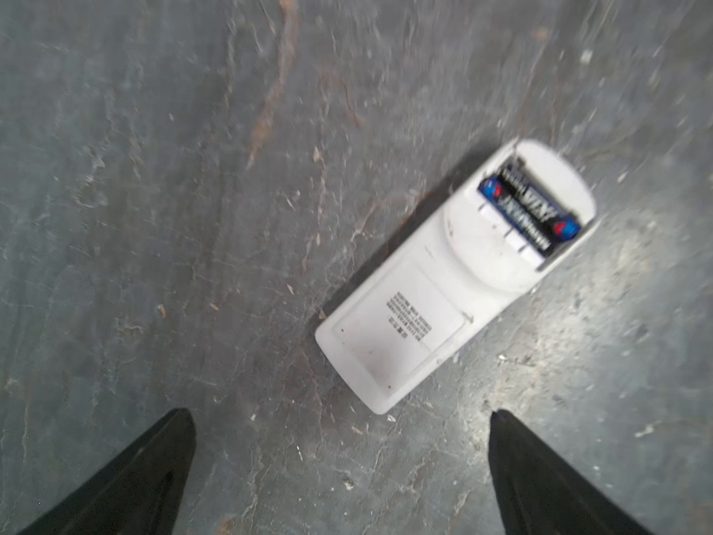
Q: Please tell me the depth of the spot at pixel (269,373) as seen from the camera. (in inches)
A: 7.3 in or so.
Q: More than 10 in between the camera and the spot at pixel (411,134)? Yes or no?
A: No.
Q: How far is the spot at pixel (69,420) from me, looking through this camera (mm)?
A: 209 mm.
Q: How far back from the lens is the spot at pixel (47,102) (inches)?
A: The depth is 8.0 in.
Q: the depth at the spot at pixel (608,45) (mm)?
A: Close to 154 mm.
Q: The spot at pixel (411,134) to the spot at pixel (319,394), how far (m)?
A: Somewhere around 0.152 m.
